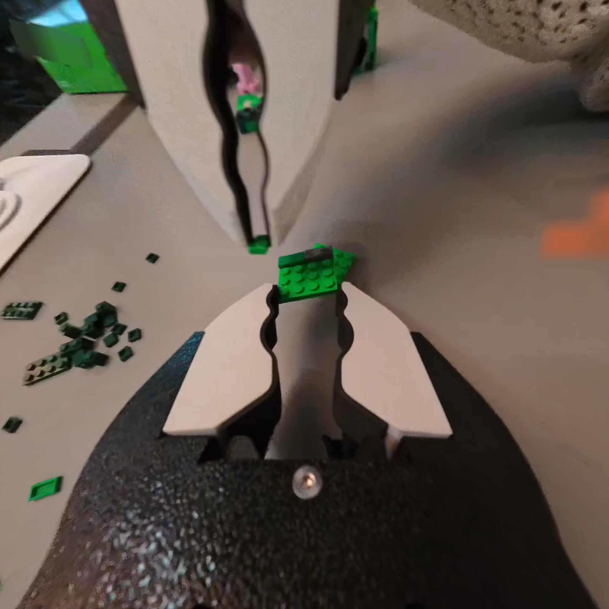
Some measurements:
- Estimate the camera's range to point 215,500. Answer in inches.
- about 1.9in
- Less than 6in between the lens and point 31,205? Return a boolean.
- false
- Is point 513,350 nearer to the point the photo was taken from than point 13,230? Return a boolean.
- true
- What's the as-the-crow-flies distance from point 513,350 to point 31,205? Answer in inches.
- about 18.1in
- How much more distant from the viewpoint is point 265,311 than point 149,433? Answer in inches.
- about 1.7in
- Work out how far point 12,342 is from the camera's viewpoint. Answer in inches.
- about 7.9in
- Calculate the distance from point 12,342 to point 215,500. Answer in inches.
- about 10.4in
